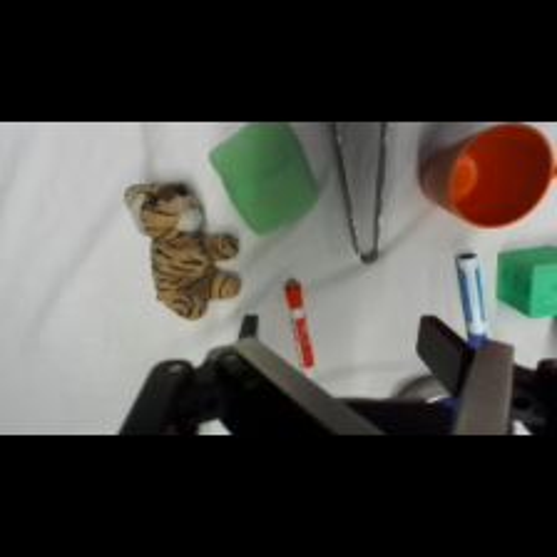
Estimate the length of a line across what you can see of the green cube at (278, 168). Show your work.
True size ≈ 8.7 cm
Edges: (229, 193), (305, 155)
Size in the image = √((305 − 229)² + (193 − 155)²) = 85 px
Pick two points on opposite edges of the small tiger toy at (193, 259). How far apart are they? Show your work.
True size ≈ 12.4 cm
Edges: (168, 182), (208, 302)
Size in the image = √((208 − 168)² + (302 − 182)²) = 126 px
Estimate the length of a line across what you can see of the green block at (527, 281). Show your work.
True size ≈ 6.9 cm
Edges: (527, 249), (527, 314)
Size in the image = 314 − 249 = 65 px
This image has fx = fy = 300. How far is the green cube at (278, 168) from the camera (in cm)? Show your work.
Depth = focal length × true size ÷ size in the image = 300 × 8.7 ÷ 85 = 30.7 cm
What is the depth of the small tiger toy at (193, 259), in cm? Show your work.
Depth = focal length × true size ÷ size in the image = 300 × 12.4 ÷ 126 = 29.5 cm
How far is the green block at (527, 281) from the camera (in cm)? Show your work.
Depth = focal length × true size ÷ size in the image = 300 × 6.9 ÷ 65 = 31.8 cm
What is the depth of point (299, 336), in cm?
36.2
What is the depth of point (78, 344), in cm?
38.1
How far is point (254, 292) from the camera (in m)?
0.356
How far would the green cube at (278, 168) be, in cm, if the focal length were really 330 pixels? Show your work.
Depth = focal length × true size ÷ size in the image = 330 × 8.7 ÷ 85 = 33.8 cm
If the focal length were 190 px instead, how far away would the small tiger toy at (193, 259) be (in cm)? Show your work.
Depth = focal length × true size ÷ size in the image = 190 × 12.4 ÷ 126 = 18.7 cm
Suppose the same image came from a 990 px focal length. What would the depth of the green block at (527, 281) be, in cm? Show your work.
Depth = focal length × true size ÷ size in the image = 990 × 6.9 ÷ 65 = 105.1 cm
